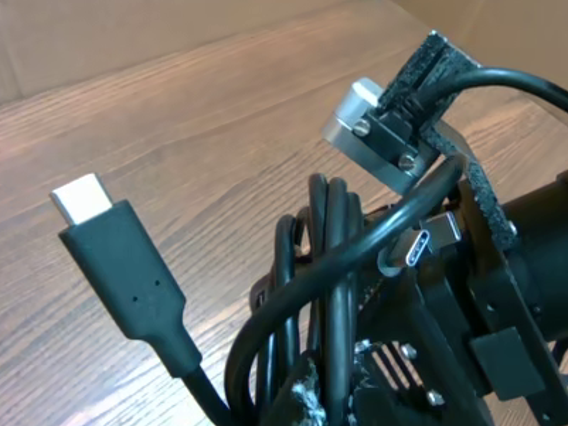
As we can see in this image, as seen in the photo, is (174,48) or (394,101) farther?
(174,48)

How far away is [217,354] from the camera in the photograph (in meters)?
0.455

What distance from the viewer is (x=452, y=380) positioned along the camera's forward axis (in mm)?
144

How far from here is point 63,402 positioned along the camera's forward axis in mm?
412

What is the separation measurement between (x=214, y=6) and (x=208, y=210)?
0.351 meters

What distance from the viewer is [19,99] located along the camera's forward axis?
0.611 meters

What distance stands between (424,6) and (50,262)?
2.795ft

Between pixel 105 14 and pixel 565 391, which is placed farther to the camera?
pixel 105 14

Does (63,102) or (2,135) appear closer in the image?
(2,135)

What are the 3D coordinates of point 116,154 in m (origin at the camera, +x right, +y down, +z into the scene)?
(-0.199, -0.070, 0.585)

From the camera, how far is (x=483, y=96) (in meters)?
0.824

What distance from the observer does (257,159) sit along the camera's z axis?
62.2 centimetres

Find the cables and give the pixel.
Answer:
(330, 248)

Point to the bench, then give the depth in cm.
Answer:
[101, 85], 65.4 cm

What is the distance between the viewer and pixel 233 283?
1.655ft

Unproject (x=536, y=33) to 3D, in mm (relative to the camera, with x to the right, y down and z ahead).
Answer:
(466, -334, 795)

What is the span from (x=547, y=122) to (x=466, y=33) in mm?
248

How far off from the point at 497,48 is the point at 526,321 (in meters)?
0.888

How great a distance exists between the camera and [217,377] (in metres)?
0.441
